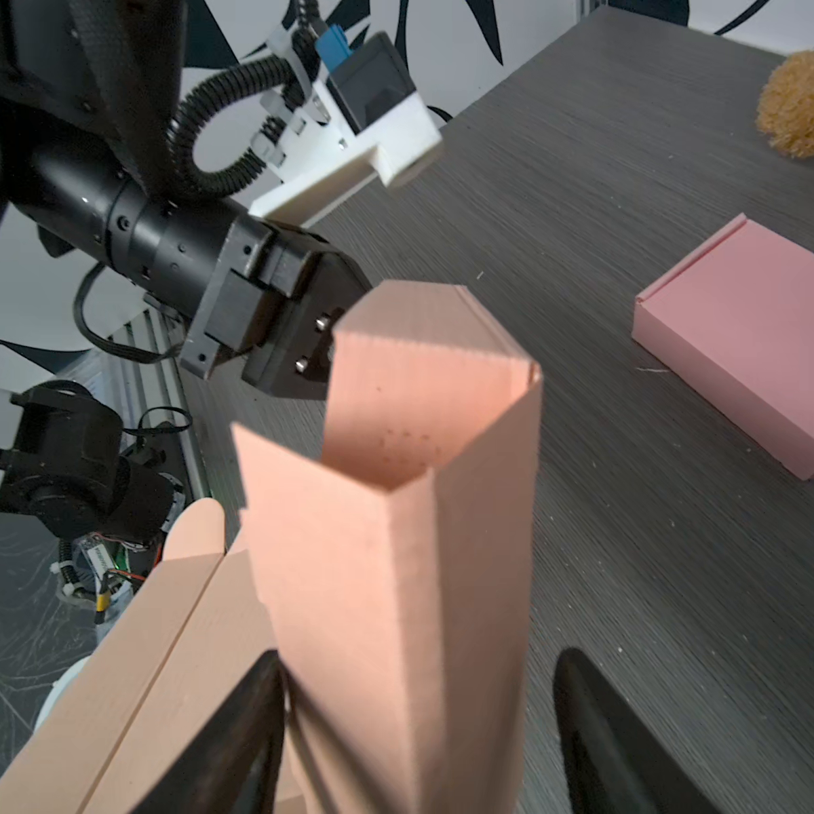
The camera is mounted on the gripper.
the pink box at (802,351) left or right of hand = right
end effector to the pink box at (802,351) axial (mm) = 204
